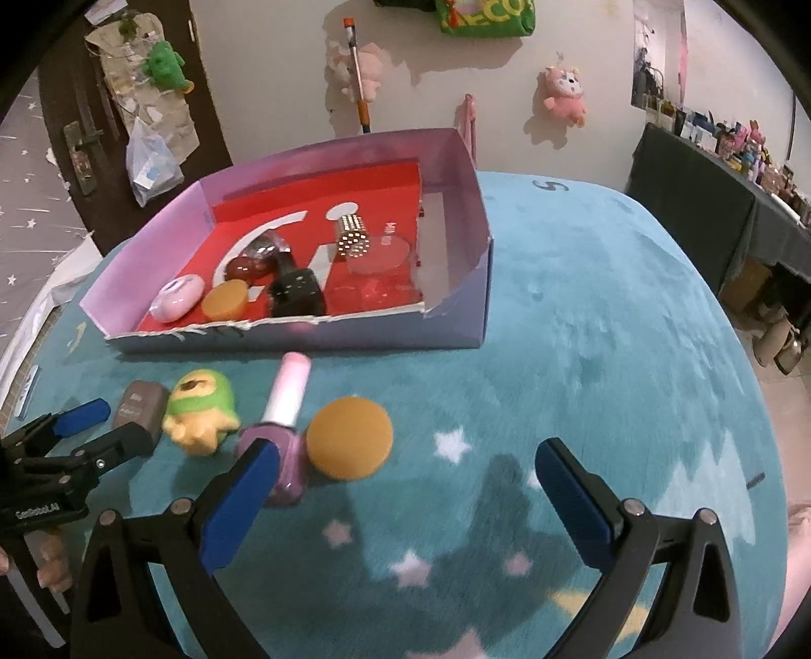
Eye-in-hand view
**Question:** is the studded gold cylinder seen at [350, 229] thinner than 6 cm across
True or false?
**Answer:** True

**Question:** Work out whether the studded gold cylinder seen at [350, 229] or the teal star-patterned cloth seen at [609, 351] is the more distant one.
**Answer:** The studded gold cylinder

**Question:** How far back from the lens is the pink-capped purple nail polish bottle seen at [277, 426]?
**Answer:** 12.8 cm

